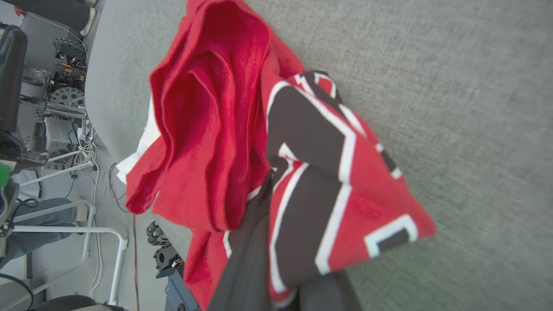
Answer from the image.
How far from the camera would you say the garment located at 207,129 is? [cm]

10.0 cm from the camera.

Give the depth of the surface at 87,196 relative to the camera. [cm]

The depth is 122.2 cm.

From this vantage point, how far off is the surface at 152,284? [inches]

It's 31.6 in away.

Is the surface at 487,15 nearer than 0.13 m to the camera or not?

Yes.

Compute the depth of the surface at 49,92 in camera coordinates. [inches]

Its depth is about 52.2 in.

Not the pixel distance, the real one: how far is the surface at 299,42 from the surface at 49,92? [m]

About 1.957 m apart.

